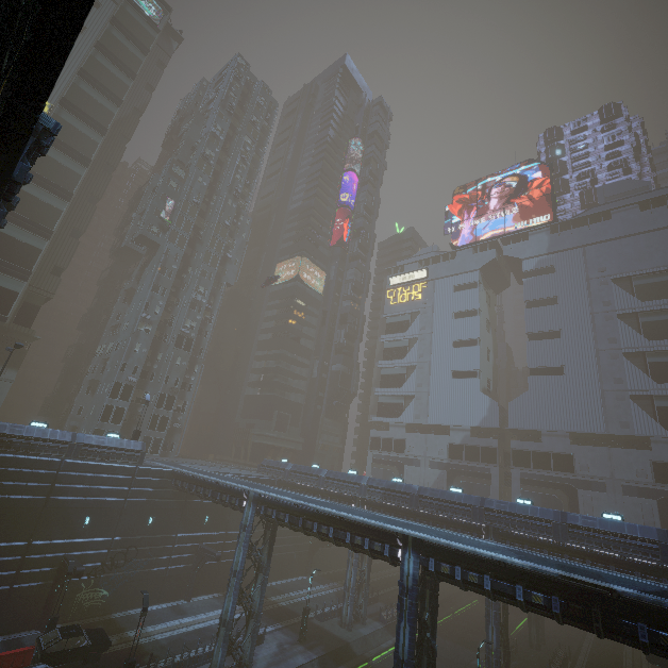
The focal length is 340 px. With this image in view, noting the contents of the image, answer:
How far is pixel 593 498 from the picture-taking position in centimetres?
4433

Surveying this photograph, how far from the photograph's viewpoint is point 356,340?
7854cm

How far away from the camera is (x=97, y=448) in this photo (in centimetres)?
3052

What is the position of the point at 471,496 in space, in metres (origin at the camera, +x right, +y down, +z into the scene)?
(12.46, 14.69, 30.66)

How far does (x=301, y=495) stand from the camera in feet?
92.5

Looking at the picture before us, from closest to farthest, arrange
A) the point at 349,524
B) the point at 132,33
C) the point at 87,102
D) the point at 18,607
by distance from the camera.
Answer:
the point at 349,524 < the point at 18,607 < the point at 87,102 < the point at 132,33

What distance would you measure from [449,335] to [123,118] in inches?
2611

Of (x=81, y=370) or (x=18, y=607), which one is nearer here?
(x=18, y=607)

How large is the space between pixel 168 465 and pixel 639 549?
41.0 meters

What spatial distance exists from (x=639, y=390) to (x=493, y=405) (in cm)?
1862

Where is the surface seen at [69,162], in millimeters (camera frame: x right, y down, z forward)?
(-35193, -22849, 45558)

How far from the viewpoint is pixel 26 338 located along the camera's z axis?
4401cm

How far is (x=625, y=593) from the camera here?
12.4 meters

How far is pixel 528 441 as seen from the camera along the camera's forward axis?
168 feet

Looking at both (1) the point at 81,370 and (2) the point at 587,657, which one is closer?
(2) the point at 587,657

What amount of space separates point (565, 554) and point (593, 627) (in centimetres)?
1484

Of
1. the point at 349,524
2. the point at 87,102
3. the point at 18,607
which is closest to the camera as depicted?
the point at 349,524

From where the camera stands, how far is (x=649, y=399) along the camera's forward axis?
4476 cm

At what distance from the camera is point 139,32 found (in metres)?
55.1

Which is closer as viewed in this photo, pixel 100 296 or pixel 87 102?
pixel 87 102

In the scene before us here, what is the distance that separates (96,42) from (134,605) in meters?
71.3

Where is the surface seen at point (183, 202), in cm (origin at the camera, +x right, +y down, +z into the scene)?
(-2386, -2080, 5417)

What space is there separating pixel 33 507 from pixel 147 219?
3968cm
